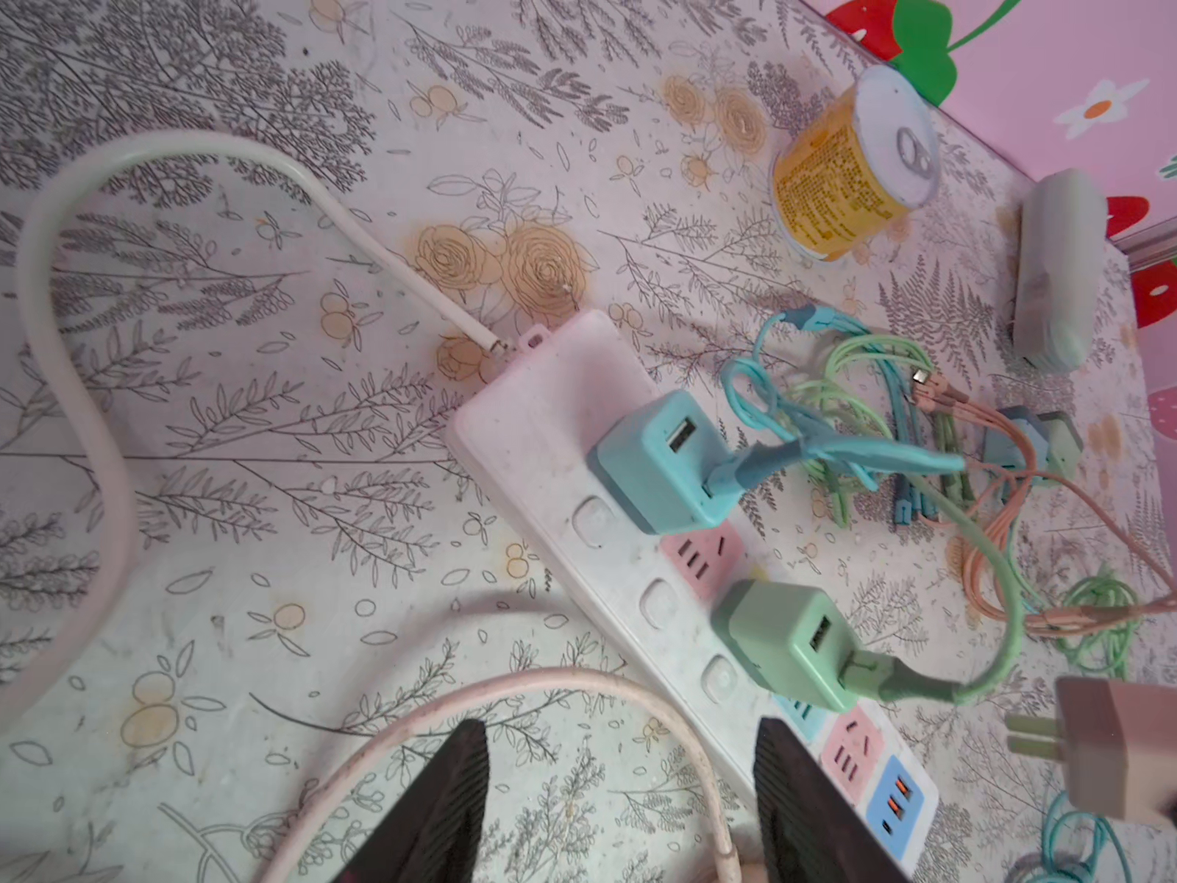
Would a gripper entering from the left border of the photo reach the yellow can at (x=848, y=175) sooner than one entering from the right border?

no

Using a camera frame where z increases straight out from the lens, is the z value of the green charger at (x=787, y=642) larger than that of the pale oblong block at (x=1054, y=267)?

no

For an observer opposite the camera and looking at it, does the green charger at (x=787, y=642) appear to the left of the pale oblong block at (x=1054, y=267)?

no

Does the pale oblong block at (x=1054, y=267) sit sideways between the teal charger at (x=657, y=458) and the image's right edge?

yes

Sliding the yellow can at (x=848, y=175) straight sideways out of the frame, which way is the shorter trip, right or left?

right

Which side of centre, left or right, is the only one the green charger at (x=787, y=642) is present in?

right

